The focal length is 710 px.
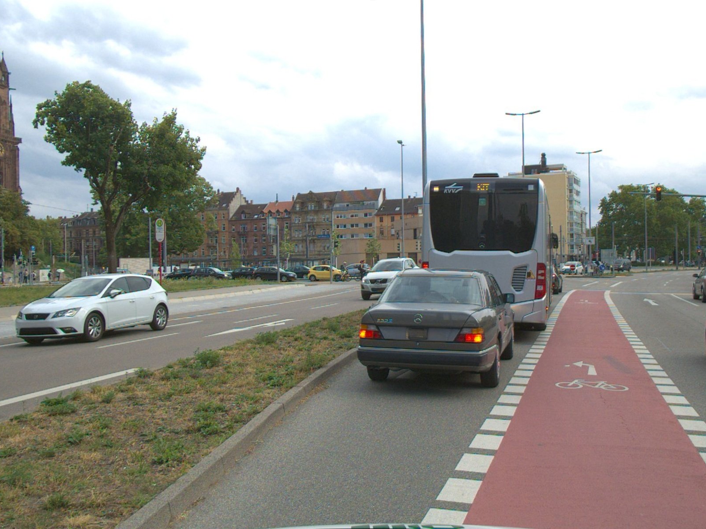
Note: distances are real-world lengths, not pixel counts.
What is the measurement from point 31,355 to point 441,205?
8.48 m

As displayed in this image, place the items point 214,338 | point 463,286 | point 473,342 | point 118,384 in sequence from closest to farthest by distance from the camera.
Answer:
point 473,342 < point 118,384 < point 463,286 < point 214,338

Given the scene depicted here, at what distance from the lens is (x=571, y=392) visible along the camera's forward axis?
28.2 ft

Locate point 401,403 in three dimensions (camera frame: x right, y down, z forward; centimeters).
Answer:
(55, 149, 799)

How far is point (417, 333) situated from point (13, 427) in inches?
169

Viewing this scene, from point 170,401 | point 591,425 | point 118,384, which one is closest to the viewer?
point 591,425

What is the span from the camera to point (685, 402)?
26.5ft

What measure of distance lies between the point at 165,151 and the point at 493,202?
3001cm

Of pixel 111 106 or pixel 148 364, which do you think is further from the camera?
pixel 111 106

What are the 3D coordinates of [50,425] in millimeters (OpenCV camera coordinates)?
(-2712, 1381, 6473)

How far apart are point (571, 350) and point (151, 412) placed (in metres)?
8.38

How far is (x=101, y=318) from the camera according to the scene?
16.3m

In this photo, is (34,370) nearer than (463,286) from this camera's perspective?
No

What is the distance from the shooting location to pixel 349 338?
13.5 metres

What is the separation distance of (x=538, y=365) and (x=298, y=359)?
3.72 m

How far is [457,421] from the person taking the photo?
7.06m

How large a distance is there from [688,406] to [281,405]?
14.5ft

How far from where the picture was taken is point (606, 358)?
11.8 m

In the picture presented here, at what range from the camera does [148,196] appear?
41469mm

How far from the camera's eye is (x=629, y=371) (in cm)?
1035

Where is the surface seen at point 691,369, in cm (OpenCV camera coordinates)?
(508, 150, 1059)

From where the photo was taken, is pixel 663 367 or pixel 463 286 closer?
pixel 463 286

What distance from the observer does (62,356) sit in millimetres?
13304
